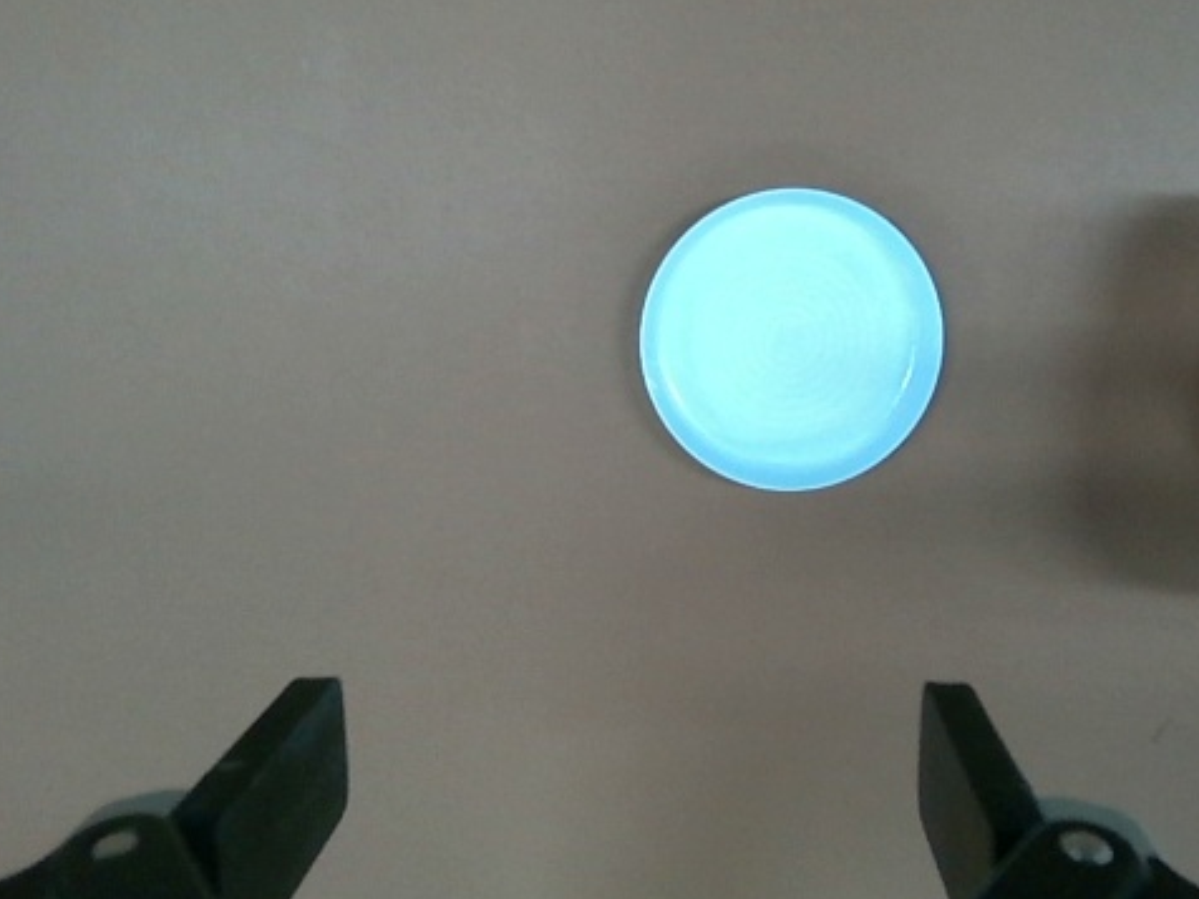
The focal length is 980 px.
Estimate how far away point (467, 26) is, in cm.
59.2
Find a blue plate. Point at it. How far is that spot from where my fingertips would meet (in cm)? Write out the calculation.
Where the fingertips would meet: pixel (631, 737), depth ~ 16.4 cm
Blue plate: pixel (794, 313), depth ~ 61.0 cm
Ahead = object depth - fingertip depth = 61.0 - 16.4 = 44.6 cm
Right of the fingertips ~ 7.4 cm
Down from the fingertips ~ -9.6 cm
Distance = sqrt(ahead**2 + right**2 + down**2) = sqrt(44.6**2 + 7.4**2 + (-9.6)**2) = 46.2 cm
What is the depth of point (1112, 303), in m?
0.619
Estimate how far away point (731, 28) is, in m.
0.596
